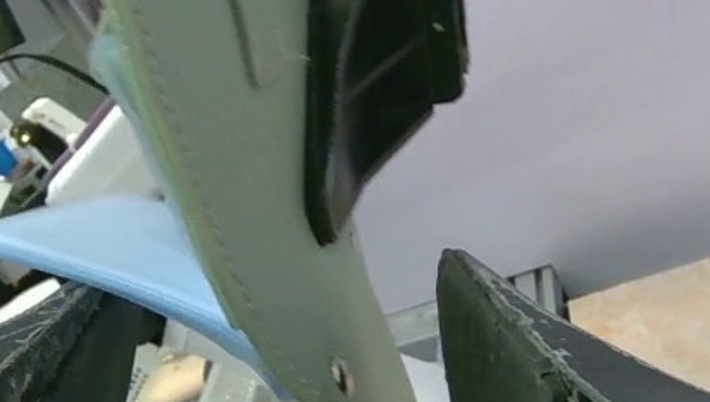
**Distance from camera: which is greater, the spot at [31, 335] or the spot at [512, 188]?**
the spot at [512, 188]

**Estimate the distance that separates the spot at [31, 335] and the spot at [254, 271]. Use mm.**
46 millimetres

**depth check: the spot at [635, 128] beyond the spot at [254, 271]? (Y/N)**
Y

